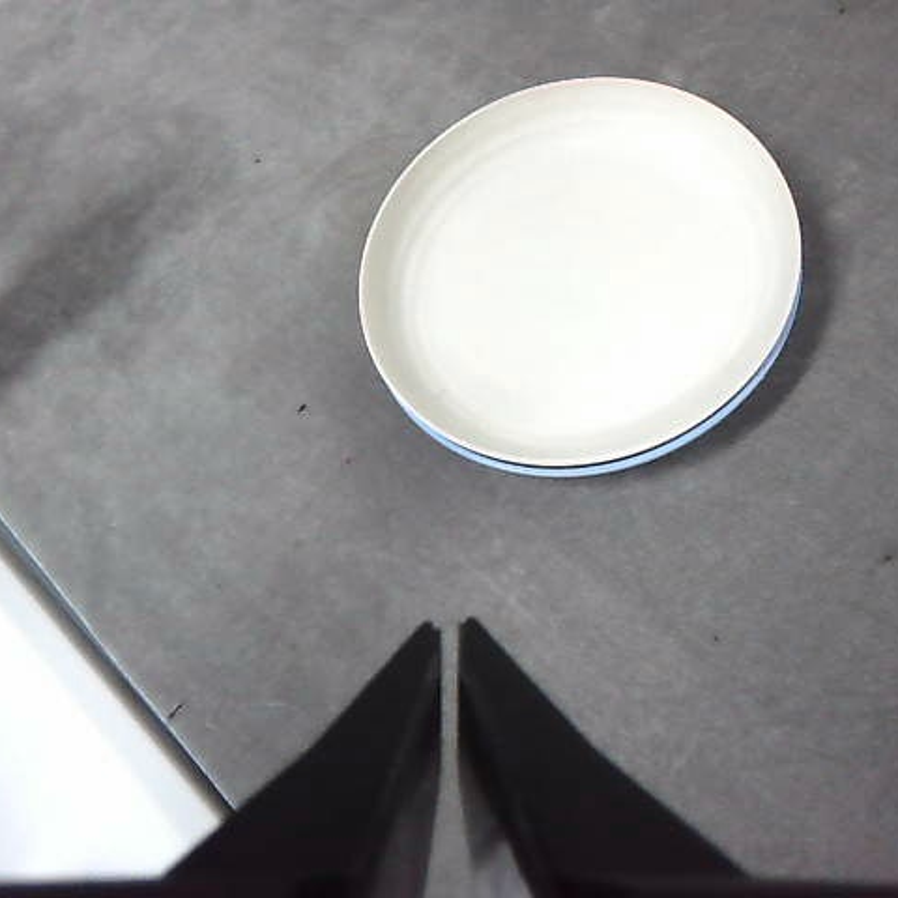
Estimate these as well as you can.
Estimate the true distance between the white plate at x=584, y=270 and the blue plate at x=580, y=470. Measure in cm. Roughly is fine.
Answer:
11 cm
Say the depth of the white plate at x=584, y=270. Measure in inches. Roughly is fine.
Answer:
16 in
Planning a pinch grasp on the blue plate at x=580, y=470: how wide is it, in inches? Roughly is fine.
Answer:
8 in
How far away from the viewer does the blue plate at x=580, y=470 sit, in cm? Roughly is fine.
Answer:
37 cm
